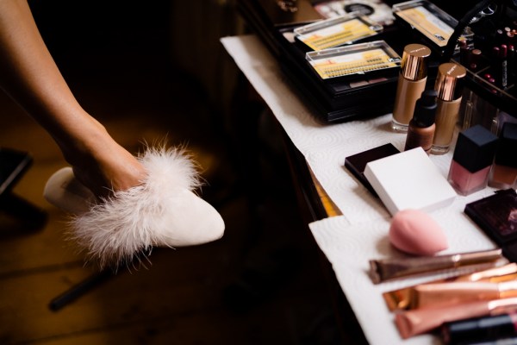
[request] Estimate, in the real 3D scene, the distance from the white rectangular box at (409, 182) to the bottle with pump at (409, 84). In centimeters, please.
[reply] 13.4 cm
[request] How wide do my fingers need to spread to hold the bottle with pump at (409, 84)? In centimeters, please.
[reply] 3.3 cm
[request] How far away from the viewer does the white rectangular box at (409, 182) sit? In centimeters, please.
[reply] 94.3 cm
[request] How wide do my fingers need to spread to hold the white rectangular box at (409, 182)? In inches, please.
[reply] 3.4 in
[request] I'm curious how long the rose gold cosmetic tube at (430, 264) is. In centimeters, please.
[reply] 14.3 cm
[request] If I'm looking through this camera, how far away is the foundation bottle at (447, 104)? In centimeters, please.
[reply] 97.7 cm
